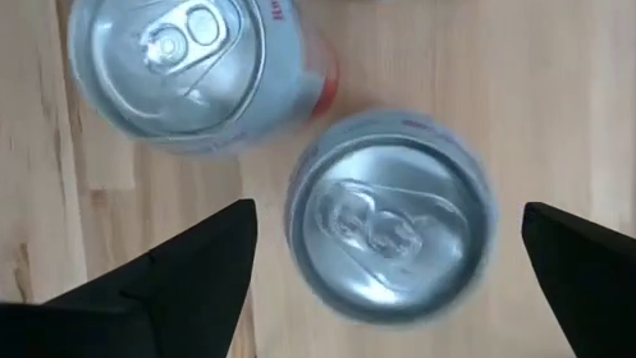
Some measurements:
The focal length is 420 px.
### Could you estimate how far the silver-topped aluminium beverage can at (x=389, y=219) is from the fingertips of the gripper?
3 mm

